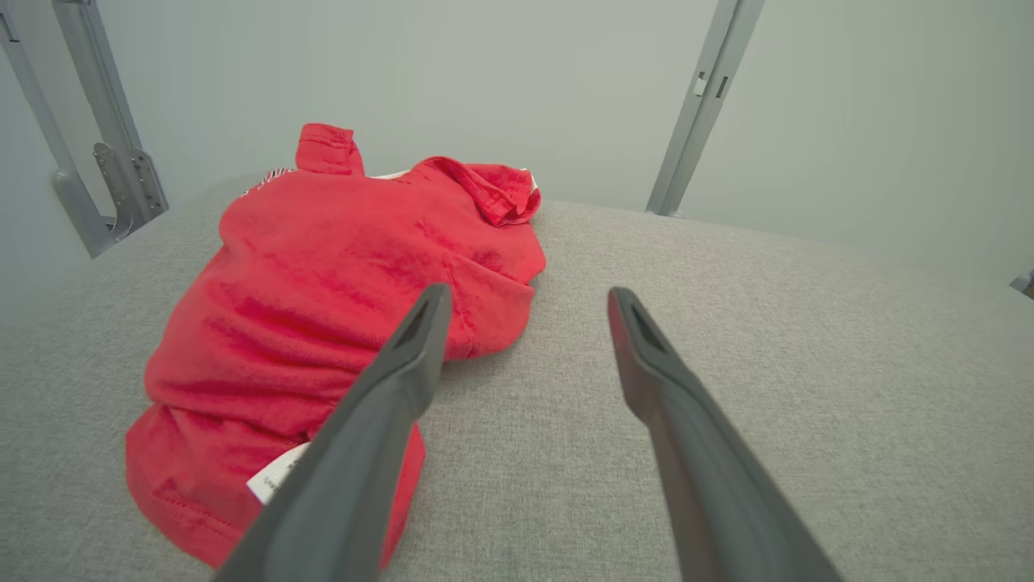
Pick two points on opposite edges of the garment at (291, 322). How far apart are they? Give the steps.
Actual span ≈ 31.4 cm
Opposite edges: (126, 448), (500, 165)
Apparent span = √((500 − 126)² + (448 − 165)²) = 469 px
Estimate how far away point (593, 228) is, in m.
0.40
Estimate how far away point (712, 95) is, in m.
0.66
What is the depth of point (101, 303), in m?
0.24
